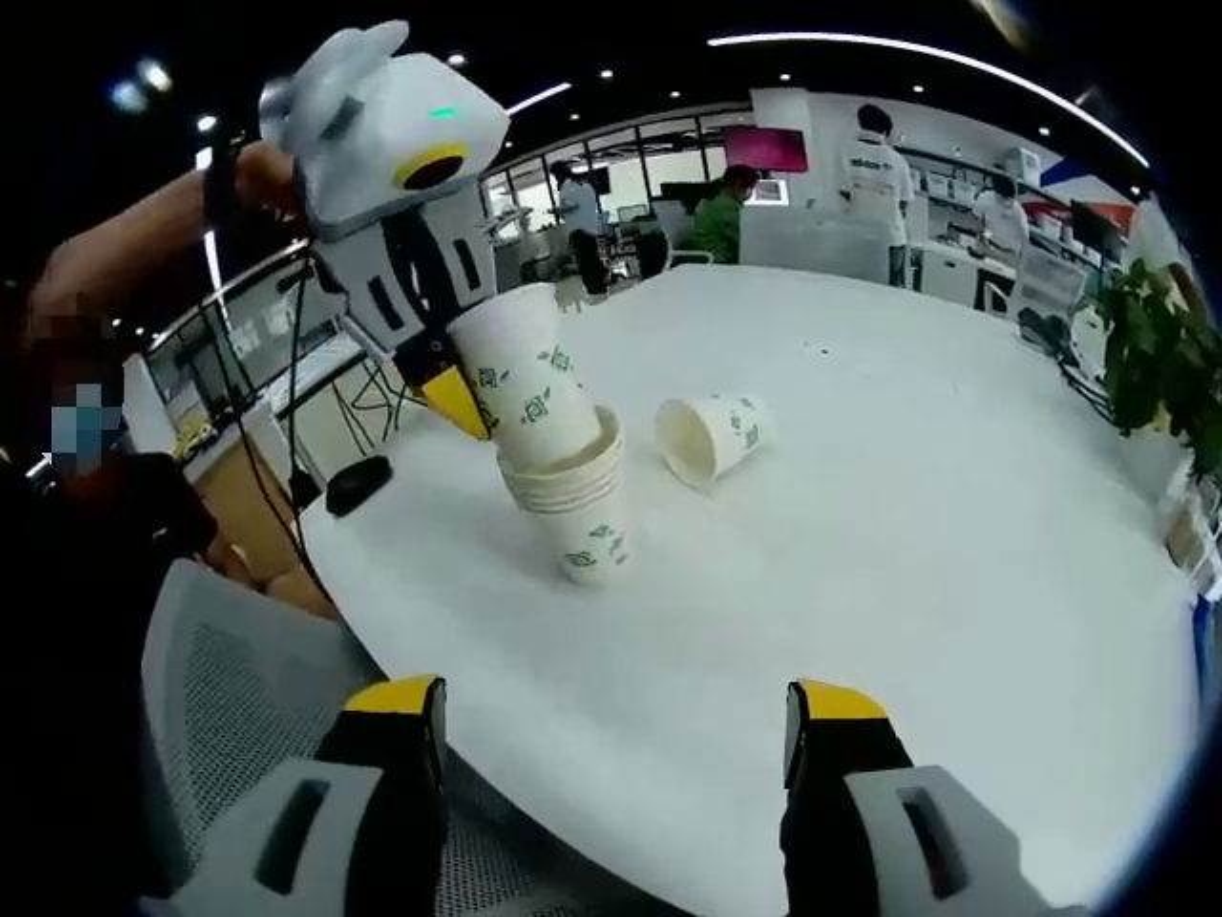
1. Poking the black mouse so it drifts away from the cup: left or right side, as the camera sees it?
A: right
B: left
A
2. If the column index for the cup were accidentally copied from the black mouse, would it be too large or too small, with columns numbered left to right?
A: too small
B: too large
A
